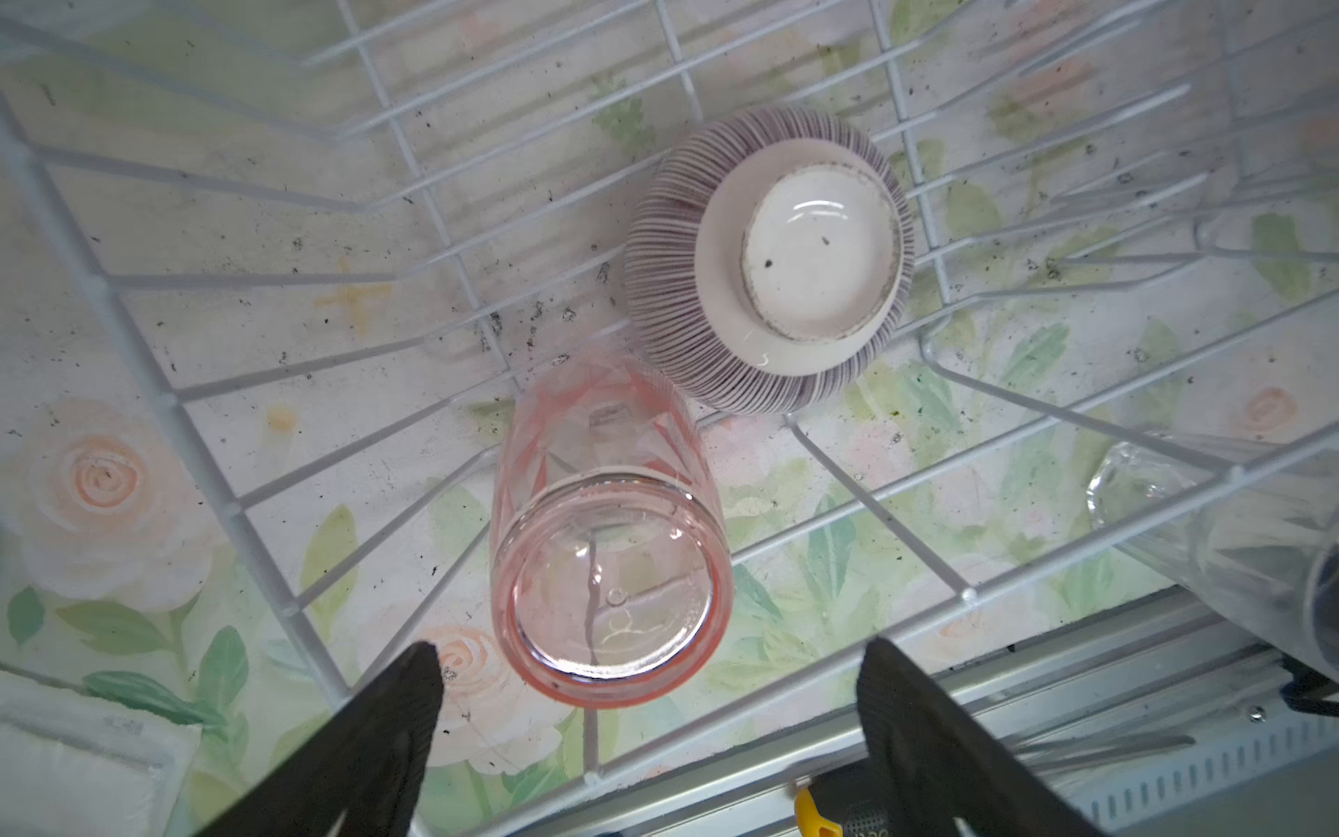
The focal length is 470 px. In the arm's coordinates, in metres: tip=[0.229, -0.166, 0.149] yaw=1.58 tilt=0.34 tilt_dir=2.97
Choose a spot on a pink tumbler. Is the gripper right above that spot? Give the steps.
Pink tumbler: pixel (609, 536)
Spot straight below the gripper: (643, 611)
Error right in the picture ≈ -0.008 m
Error up in the picture ≈ 0.019 m
Picture right, in the arm's axes = (cos(yaw), sin(yaw)) = (cos(1.58), sin(1.58)) = (-0.009, 1.000)
Picture up, in the arm's axes = (-sin(yaw), cos(yaw)) = (-1.000, -0.009)
Move = error right · picture right + error up · picture up = -0.008 · (-0.009, 1.000) + 0.019 · (-1.000, -0.009) = (-0.019, -0.008) m
Target = tip + move = (0.229, -0.166) + (-0.019, -0.008) = (0.210, -0.174) m
Length of the move = √((-0.019)² + (-0.008)²) = 0.021 m
Lined up (within 0.02 m)? 0.021 ≥ 0.02, so no
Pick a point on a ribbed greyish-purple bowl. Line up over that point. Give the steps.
Ribbed greyish-purple bowl: pixel (768, 260)
Spot straight below the gripper: (643, 611)
Error right in the picture ≈ 0.040 m
Error up in the picture ≈ 0.084 m
Picture right, in the arm's axes = (cos(yaw), sin(yaw)) = (cos(1.58), sin(1.58)) = (-0.009, 1.000)
Picture up, in the arm's axes = (-sin(yaw), cos(yaw)) = (-1.000, -0.009)
Move = error right · picture right + error up · picture up = 0.040 · (-0.009, 1.000) + 0.084 · (-1.000, -0.009) = (-0.084, 0.039) m
Target = tip + move = (0.229, -0.166) + (-0.084, 0.039) = (0.145, -0.127) m
Length of the move = √((-0.084)² + 0.039²) = 0.093 m
Lined up before the move (within 0.02 m)? 0.093 ≥ 0.02, so no
